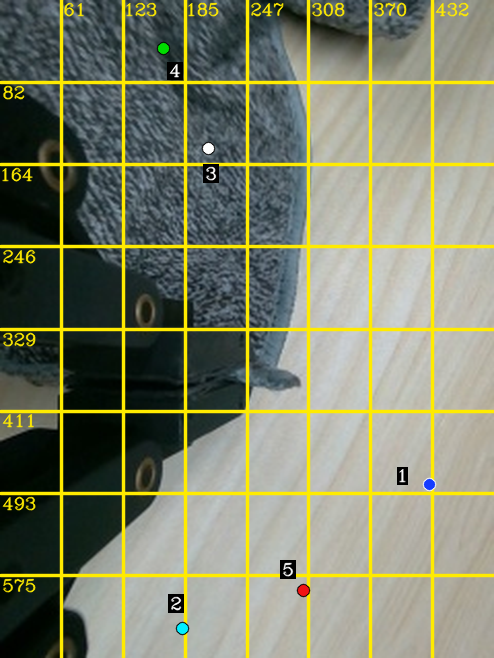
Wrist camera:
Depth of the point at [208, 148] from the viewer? 0.123 meters
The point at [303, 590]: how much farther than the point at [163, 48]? 0.037 meters
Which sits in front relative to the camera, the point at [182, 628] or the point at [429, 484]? the point at [182, 628]
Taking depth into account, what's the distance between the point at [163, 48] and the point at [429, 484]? 0.167 meters
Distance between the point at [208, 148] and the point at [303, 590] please 0.142 meters
